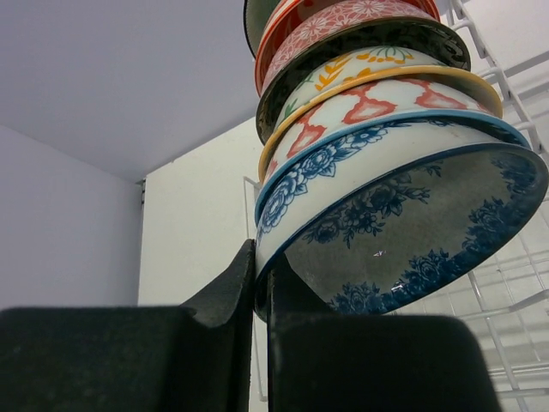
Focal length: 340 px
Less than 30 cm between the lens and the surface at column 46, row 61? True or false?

false

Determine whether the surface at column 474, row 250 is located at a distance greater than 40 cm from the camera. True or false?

false

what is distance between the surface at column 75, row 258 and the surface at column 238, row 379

roughly 69.0 cm

